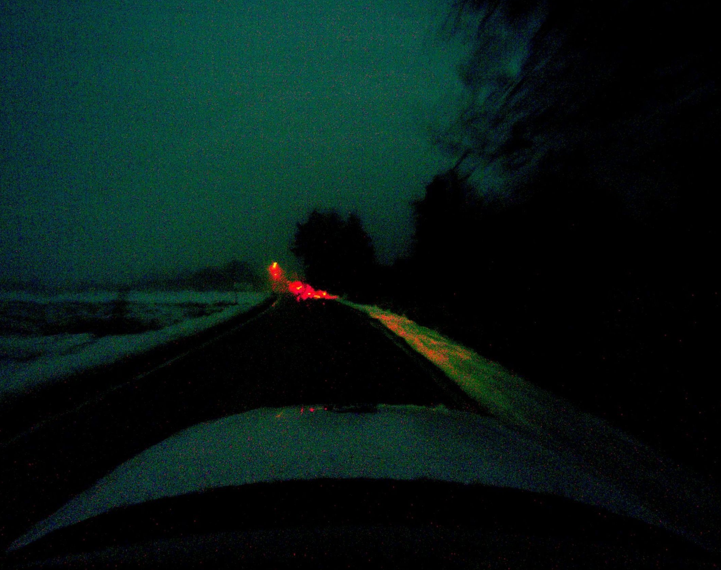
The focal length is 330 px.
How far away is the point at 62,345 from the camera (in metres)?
7.31

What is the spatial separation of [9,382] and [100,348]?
9.52ft

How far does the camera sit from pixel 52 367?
18.3 feet

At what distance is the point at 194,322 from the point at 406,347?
9.18m

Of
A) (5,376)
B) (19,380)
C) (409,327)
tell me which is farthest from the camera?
(409,327)

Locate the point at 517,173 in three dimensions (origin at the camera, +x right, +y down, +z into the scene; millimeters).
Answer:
(1674, -1170, 3542)

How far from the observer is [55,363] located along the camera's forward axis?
6.08 m

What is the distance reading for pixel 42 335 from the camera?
8474mm

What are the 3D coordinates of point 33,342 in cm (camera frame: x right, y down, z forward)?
(-802, 140, 782)

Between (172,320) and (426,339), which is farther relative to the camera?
(172,320)

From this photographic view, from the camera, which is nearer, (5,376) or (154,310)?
(5,376)

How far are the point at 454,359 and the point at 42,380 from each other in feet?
21.8

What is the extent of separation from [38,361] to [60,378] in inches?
77.6

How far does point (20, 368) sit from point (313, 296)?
75.4 feet

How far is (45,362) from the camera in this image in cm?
611

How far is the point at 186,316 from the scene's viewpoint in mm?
14188

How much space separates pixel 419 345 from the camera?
762 centimetres

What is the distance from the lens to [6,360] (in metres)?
6.15

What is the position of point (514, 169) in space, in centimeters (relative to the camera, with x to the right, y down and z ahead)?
(165, -122, 355)

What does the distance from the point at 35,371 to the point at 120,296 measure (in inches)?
199

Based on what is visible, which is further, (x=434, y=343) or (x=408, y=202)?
(x=408, y=202)

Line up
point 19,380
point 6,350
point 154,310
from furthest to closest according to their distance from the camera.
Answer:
1. point 154,310
2. point 6,350
3. point 19,380

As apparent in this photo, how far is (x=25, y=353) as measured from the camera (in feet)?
20.9
